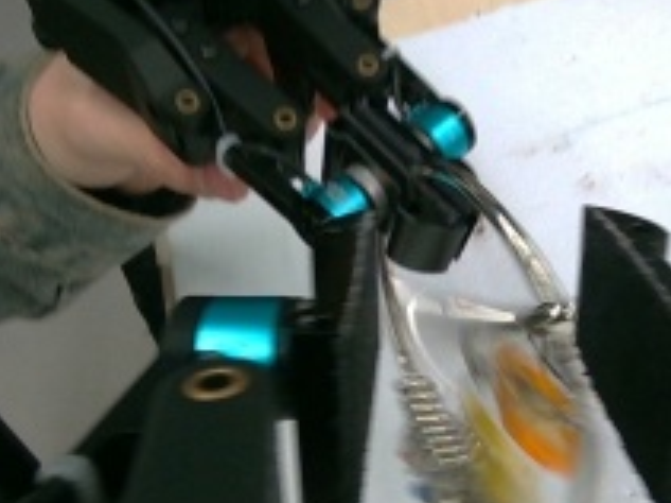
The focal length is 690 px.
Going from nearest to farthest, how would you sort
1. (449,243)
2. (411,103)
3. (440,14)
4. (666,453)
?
1. (666,453)
2. (449,243)
3. (411,103)
4. (440,14)

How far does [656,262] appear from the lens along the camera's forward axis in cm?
8.5

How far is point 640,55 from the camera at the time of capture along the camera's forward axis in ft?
1.445

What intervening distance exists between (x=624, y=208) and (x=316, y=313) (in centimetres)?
33.3

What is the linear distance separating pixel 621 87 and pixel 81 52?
1.159ft

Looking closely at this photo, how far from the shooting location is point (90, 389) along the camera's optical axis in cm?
117.8

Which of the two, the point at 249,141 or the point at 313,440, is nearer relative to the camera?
the point at 313,440

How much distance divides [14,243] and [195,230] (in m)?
0.158

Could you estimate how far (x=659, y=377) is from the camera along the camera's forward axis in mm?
79

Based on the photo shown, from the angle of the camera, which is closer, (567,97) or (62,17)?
(62,17)

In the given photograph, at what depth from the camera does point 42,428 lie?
115.4 cm

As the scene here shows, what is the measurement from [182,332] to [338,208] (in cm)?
8.2

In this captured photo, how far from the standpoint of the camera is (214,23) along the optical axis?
0.196 meters

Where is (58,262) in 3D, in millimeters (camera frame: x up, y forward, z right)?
(-4, 286, -108)

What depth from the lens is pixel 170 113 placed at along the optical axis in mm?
164

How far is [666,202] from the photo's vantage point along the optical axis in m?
0.368

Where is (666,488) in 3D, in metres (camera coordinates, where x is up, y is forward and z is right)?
(-0.029, 0.079, 0.040)
